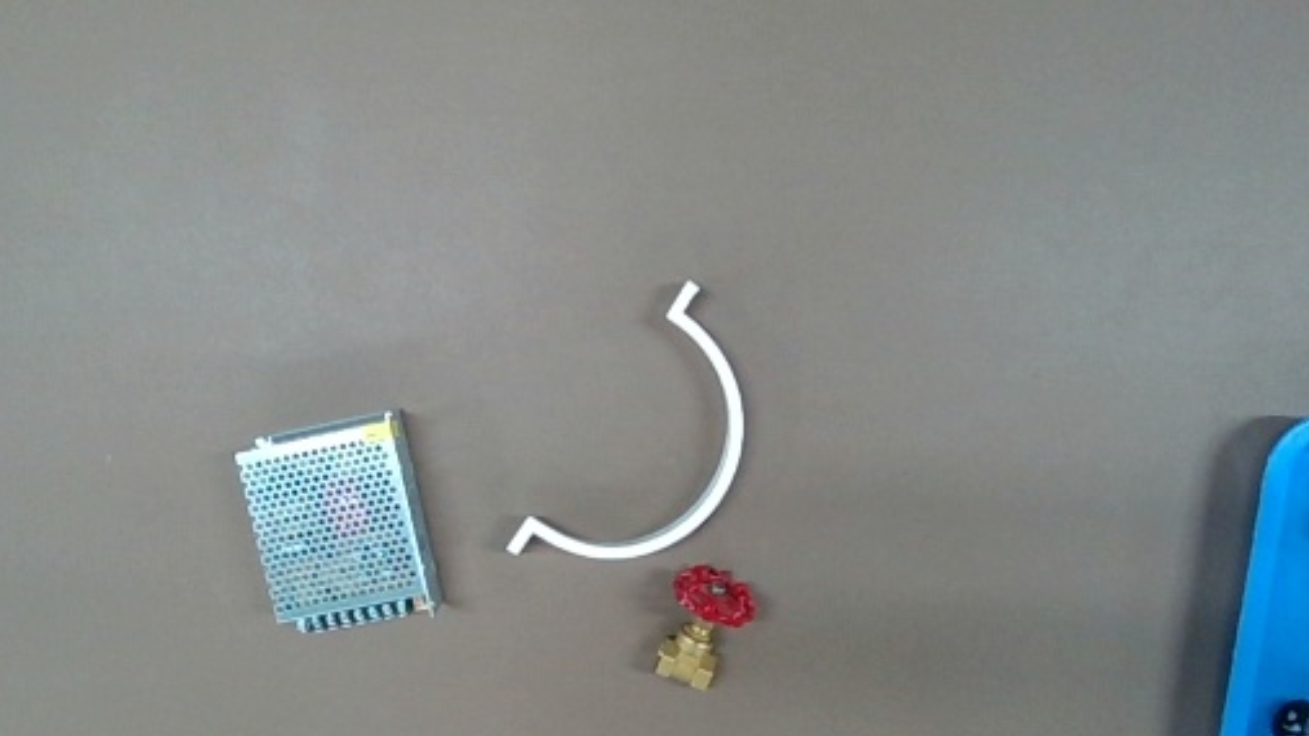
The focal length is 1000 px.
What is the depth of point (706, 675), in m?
0.63
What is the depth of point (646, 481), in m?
0.63
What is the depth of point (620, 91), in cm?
60.8
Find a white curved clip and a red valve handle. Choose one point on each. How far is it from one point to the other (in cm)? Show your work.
White curved clip: pixel (690, 520), depth ≈ 61.9 cm
Red valve handle: pixel (708, 590), depth ≈ 60.8 cm
Offset in the image plane ≈ 4.3 cm
Depth offset = 61.9 − 60.8 = 1.1 cm
Total distance = √(offset in the image plane² + depth offset²) = √(4.3² + 1.1²) = 4.4 cm
